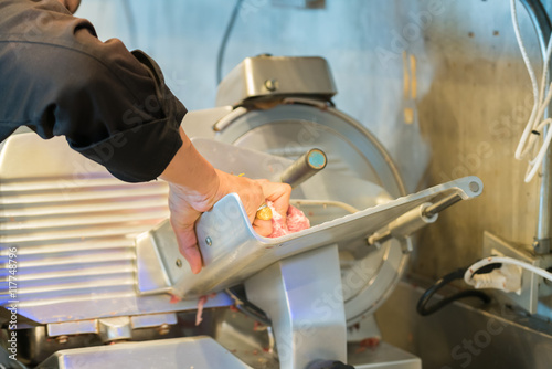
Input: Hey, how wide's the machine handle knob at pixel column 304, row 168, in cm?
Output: Something like 2.5 centimeters.
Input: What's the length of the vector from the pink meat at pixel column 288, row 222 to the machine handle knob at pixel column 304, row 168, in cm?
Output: The distance is about 6.9 centimeters.
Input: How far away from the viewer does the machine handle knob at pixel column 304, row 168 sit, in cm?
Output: Approximately 108.7 centimeters.
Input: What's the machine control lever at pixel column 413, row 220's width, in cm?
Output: I'd put it at 2.6 centimeters.
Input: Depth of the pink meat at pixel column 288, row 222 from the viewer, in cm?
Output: About 109.6 centimeters.
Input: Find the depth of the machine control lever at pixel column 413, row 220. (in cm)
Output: It's about 116.6 centimeters away.
